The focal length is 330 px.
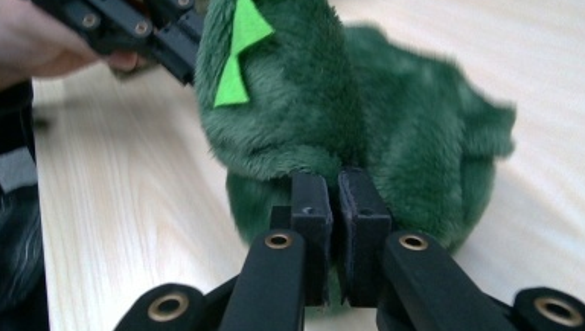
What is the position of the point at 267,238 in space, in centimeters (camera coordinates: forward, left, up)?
(6.9, 0.5, -1.5)

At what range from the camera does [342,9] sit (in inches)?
13.87

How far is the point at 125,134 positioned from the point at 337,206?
0.782 feet

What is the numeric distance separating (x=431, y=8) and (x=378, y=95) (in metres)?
0.28

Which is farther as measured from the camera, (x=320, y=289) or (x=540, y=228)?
(x=540, y=228)

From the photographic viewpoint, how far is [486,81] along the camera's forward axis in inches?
9.38

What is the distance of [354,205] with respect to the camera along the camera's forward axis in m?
0.08

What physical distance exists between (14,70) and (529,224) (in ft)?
1.07

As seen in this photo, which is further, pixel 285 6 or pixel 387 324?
pixel 285 6

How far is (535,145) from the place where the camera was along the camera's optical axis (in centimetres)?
19.4

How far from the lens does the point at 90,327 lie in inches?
6.61

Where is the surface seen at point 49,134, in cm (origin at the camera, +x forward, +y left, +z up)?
(29.2, 21.6, 2.7)

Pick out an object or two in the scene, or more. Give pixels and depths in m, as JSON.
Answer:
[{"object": "felt spikes", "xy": [242, 44], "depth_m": 0.090}, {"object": "fur", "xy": [383, 124], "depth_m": 0.103}]

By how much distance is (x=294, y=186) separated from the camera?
0.09 metres

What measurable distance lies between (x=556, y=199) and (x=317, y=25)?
16.2cm

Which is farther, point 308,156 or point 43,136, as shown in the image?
point 43,136

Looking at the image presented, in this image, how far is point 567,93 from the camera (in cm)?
21.7

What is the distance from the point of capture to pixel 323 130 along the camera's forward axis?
95 mm
